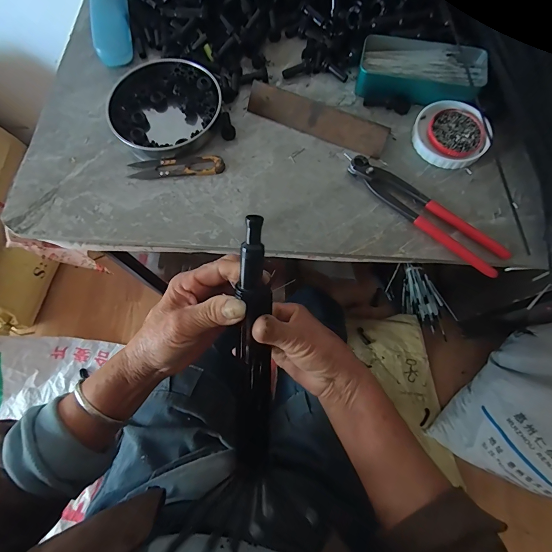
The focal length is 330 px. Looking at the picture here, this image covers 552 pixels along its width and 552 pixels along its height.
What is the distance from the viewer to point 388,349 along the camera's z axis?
1.10 metres

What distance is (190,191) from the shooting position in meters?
0.40

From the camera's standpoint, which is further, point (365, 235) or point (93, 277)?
point (93, 277)

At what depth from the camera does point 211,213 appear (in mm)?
391

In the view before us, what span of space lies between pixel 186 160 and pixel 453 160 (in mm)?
327

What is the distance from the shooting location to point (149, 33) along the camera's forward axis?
479 millimetres

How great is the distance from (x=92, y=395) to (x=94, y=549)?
11.0 centimetres

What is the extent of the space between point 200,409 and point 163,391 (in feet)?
0.20

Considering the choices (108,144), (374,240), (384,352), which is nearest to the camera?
(374,240)

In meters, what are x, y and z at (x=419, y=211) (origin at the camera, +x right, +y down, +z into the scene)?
(0.167, -0.075, 0.384)

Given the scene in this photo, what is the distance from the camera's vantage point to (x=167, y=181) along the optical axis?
0.41 metres

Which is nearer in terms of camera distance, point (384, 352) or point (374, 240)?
point (374, 240)

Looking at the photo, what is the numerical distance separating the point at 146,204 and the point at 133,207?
0.051ft

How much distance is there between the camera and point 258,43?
1.569ft

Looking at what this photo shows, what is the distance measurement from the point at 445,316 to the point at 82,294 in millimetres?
1293

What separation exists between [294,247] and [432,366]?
3.167 ft

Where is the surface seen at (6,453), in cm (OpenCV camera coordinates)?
(-21.4, 14.1, 26.2)

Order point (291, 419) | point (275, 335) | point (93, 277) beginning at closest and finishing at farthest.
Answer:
point (275, 335) < point (291, 419) < point (93, 277)

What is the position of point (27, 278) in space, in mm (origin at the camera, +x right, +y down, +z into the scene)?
(-831, 9, 1101)

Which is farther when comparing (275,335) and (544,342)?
(544,342)

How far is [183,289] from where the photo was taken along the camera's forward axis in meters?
0.28

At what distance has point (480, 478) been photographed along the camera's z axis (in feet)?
3.56

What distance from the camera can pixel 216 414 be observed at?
462 mm
